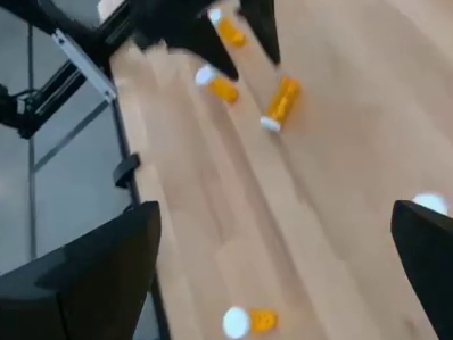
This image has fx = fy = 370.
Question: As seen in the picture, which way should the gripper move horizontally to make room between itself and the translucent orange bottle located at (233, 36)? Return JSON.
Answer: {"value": "right"}

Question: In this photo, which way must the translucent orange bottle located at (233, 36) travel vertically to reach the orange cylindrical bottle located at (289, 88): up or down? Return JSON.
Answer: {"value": "down"}

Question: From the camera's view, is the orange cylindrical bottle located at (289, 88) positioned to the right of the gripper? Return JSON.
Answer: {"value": true}

